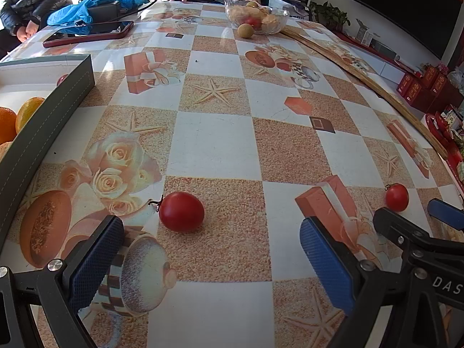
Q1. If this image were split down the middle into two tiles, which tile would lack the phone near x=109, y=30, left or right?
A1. Right

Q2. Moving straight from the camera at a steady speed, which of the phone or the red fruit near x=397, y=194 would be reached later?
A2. The phone

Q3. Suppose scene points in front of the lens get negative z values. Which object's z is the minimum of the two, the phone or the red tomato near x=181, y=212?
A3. The phone

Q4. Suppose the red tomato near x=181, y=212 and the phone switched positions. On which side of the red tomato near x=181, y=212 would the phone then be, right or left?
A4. Right

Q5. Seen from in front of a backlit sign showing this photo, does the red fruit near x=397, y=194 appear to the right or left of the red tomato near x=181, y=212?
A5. Right

